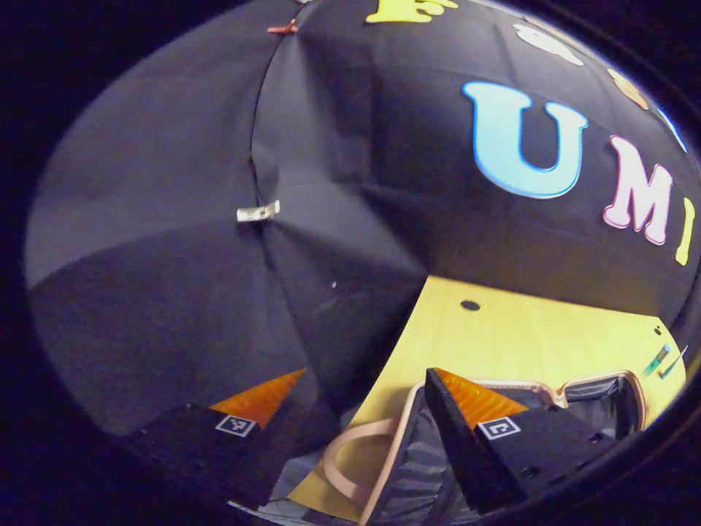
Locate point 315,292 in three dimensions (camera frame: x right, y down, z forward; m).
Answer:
(-0.082, 0.078, 0.549)

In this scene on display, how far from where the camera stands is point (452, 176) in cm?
47.8

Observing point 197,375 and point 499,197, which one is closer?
point 197,375

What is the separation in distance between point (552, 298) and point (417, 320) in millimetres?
459

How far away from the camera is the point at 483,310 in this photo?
19.80 inches

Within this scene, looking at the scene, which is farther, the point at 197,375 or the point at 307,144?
the point at 307,144

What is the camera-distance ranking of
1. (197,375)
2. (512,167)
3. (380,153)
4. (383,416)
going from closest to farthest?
1. (383,416)
2. (197,375)
3. (512,167)
4. (380,153)

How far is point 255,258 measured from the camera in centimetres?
44.8

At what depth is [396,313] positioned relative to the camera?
0.661m

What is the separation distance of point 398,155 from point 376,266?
0.322 m

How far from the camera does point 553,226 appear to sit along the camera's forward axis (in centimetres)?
41.7

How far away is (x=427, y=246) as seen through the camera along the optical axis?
23.84 inches

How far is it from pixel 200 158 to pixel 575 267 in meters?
0.927

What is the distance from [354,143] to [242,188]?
0.287m

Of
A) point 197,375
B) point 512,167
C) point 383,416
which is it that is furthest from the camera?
point 512,167

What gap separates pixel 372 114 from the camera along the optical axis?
0.452 m

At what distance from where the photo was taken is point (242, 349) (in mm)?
406

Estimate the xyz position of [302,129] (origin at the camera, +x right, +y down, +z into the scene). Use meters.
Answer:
(-0.120, -0.345, 0.455)

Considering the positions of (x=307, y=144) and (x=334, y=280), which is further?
(x=334, y=280)

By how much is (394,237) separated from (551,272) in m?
0.467

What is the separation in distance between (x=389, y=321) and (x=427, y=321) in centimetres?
19.1

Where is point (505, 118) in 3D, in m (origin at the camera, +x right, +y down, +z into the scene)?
(0.327, -0.372, 0.340)

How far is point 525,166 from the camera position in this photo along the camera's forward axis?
1.242ft
